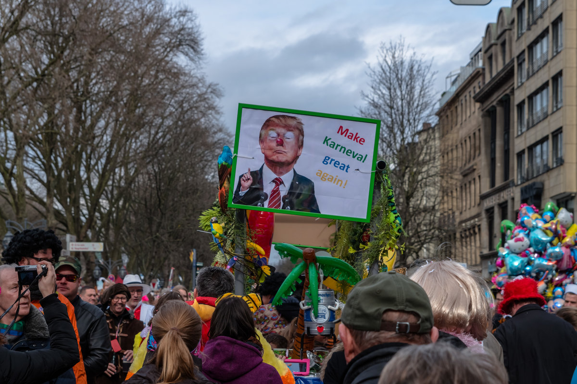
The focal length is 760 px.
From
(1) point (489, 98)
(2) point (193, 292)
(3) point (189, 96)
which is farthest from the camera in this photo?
(1) point (489, 98)

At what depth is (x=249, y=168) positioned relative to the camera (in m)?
6.09

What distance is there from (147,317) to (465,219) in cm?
5043

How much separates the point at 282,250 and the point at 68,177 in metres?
22.2

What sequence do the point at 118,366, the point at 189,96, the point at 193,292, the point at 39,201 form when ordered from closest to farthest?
the point at 193,292 → the point at 118,366 → the point at 39,201 → the point at 189,96

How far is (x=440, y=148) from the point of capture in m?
32.3

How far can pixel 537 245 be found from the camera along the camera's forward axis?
18.0 meters

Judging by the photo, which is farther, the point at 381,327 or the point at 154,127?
the point at 154,127

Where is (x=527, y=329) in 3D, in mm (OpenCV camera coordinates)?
(1843, 1062, 5867)

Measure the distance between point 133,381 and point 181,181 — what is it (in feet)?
106

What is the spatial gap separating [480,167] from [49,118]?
38026 mm

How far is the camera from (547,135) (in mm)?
40062

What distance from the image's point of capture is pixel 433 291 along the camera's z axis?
3.32 meters

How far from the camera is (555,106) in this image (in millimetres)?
39000

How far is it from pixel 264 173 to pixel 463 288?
118 inches

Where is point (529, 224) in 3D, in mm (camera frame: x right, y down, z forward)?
(6033, 824, 19047)

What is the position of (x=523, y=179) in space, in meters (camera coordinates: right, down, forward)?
(13.75, -0.75, 44.56)

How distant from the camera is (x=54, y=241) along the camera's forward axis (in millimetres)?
4691

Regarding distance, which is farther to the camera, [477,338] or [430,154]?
[430,154]

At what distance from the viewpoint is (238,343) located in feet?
14.1

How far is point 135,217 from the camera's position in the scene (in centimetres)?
3653

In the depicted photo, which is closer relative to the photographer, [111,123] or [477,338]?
[477,338]

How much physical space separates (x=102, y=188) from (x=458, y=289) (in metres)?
26.2
